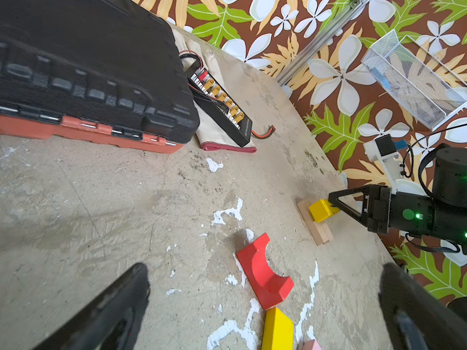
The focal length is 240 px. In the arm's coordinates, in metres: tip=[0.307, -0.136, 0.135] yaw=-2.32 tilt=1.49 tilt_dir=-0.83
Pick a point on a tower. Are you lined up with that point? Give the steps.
Tower: pixel (320, 233)
Where the gripper would land, going straight down: below the image
Offset right in the image ~ 0.245 m
Offset up in the image ~ 0.211 m
Image right, in the arm's axes = (cos(yaw), sin(yaw)) = (cos(-2.32), sin(-2.32)) = (-0.681, -0.732)
Image up, in the arm's axes = (-sin(yaw), cos(yaw)) = (0.732, -0.681)
Move = offset right * image right + offset up * image up = 0.245 * (-0.681, -0.732) + 0.211 * (0.732, -0.681) = (-0.012, -0.323) m
New position = tip + move = (0.307, -0.136) + (-0.012, -0.323) = (0.295, -0.459) m
Length of the move = sqrt((-0.012)**2 + (-0.323)**2) = 0.323 m
Lined up (within 0.02 m)? 0.323 >= 0.02, so no
